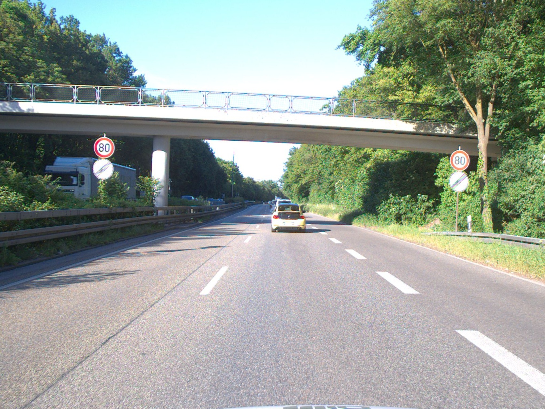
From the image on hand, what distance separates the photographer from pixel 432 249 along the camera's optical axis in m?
19.1

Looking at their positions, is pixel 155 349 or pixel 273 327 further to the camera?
pixel 273 327

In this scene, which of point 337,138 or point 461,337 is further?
point 337,138

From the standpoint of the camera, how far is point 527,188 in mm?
19358

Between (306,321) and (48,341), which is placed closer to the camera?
(48,341)

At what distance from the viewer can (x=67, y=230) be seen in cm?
1623

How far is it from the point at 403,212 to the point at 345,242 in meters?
16.6

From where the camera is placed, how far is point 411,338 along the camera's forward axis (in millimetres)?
6300

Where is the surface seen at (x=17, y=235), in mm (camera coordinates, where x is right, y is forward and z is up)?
(-5881, 13016, -686)

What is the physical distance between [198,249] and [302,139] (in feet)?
52.9

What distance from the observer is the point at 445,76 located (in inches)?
943

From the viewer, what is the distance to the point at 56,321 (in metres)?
7.31

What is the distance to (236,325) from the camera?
23.3 ft

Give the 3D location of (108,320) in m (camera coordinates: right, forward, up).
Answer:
(-2.15, 7.33, -1.45)

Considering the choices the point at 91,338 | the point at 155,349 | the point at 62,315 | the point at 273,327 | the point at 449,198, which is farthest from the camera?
the point at 449,198

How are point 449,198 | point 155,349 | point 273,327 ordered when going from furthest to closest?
1. point 449,198
2. point 273,327
3. point 155,349

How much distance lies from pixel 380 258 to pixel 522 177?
10.5m

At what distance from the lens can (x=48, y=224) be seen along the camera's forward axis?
15.3 m

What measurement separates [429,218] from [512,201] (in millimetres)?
13384

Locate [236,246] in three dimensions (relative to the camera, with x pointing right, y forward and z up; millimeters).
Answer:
(-1252, 19200, -1401)

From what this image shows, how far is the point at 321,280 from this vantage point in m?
11.3

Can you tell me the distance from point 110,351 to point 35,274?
22.0ft

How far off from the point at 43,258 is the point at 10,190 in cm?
178
